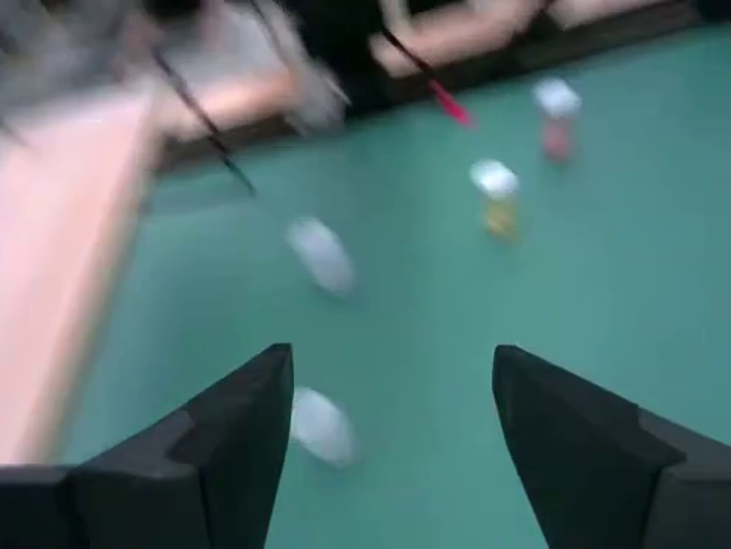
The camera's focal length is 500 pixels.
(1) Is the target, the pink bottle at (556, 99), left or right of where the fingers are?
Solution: right
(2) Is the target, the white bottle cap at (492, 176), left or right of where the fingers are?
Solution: right
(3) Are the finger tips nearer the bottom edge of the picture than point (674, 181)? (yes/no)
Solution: yes
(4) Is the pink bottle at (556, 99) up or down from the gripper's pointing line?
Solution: up
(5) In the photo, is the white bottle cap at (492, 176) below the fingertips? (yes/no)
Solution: no
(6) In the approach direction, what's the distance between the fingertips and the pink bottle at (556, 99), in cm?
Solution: 34.6
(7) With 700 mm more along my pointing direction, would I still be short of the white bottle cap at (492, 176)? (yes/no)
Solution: no
